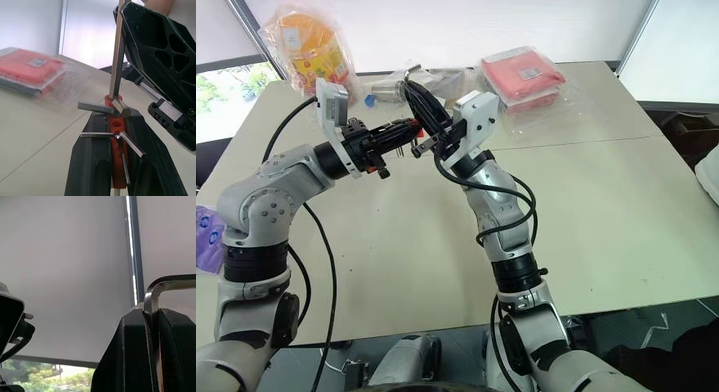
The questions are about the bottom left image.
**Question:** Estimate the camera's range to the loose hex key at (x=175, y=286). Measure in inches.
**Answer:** I'd say 4.0 inches.

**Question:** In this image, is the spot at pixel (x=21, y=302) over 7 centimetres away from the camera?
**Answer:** yes

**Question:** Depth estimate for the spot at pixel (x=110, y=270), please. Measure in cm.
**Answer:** Approximately 80.9 centimetres.

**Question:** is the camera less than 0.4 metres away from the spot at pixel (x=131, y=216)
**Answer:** no

